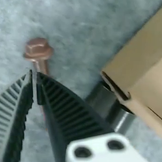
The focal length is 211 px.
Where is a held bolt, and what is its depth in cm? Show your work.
Position in the image: (38, 50)
Endpoints: (24, 52), (50, 57)
Size in the image = sqrt((50 - 24)^2 + (57 - 52)^2) = 26 px
Real size: about 1.8 cm
Depth = focal length * real size / size in the image = 211 * 1.8 / 26 = 14.6 cm
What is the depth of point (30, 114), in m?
0.161
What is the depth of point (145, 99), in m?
0.161
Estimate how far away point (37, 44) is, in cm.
13.9
